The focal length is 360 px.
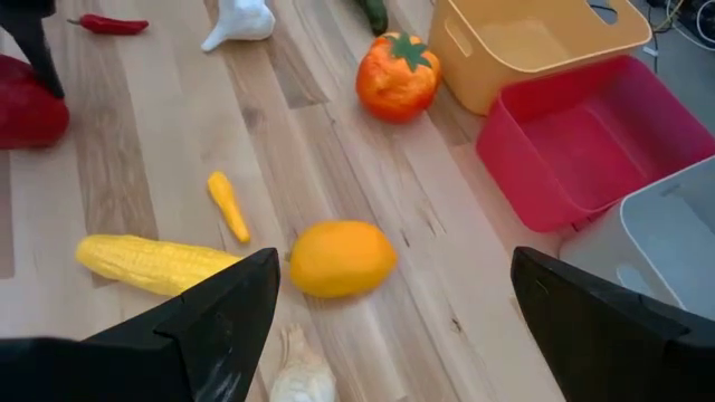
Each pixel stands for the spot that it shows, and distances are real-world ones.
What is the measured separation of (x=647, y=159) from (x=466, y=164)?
20.2cm

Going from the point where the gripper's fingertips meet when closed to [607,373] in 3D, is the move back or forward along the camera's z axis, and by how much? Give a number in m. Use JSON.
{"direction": "back", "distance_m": 0.039}

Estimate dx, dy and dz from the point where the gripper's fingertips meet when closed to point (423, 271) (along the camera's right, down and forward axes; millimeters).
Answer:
(40, 37, 184)

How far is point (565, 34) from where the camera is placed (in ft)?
1.43

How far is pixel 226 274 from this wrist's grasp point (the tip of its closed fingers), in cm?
4.9

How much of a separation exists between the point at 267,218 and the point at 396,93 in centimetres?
15.1

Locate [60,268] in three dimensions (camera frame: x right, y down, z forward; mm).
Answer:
(-210, 46, 250)

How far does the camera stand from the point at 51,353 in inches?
1.49

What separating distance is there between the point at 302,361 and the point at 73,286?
0.17m

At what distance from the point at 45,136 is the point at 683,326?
14.78 inches

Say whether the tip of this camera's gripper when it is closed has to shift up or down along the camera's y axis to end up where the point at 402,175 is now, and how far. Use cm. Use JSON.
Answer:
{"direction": "up", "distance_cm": 4.3}

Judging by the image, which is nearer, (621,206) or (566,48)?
(621,206)

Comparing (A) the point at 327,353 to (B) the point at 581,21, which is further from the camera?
(B) the point at 581,21

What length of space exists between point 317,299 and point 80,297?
16.0 cm

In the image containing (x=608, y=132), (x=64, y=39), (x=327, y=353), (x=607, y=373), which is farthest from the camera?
(x=608, y=132)

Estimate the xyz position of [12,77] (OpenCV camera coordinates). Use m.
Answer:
(-0.246, -0.088, 0.253)

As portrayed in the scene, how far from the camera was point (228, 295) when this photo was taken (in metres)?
0.07

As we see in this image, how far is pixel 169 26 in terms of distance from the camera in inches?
14.40

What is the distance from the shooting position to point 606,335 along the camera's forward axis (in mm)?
70

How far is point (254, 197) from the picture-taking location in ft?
0.98

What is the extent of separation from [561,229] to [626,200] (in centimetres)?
8.4

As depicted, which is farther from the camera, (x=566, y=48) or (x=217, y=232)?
(x=566, y=48)

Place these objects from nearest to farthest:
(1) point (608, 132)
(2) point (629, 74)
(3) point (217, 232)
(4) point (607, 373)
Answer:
(4) point (607, 373) < (3) point (217, 232) < (2) point (629, 74) < (1) point (608, 132)

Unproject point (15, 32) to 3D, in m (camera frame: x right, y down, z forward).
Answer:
(-0.213, -0.105, 0.221)

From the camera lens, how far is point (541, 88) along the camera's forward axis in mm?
334

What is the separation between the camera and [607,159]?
38.1 cm

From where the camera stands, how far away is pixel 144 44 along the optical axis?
350 millimetres
